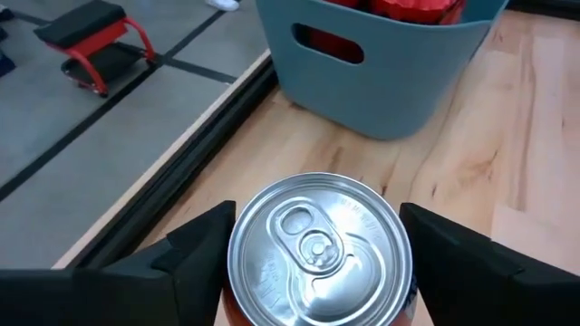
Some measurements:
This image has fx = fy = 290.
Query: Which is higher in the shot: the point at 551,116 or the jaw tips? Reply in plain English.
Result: In the shot, the point at 551,116 appears higher than the jaw tips.
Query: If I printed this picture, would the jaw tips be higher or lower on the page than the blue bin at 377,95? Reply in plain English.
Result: In the picture, the jaw tips appear lower than the blue bin at 377,95.
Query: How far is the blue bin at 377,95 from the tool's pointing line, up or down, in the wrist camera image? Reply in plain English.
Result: That's 1.2 inches up, gripper frame.
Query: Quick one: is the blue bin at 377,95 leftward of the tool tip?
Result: no
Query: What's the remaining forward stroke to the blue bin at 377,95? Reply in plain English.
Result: About 5.1 inches, forward only.
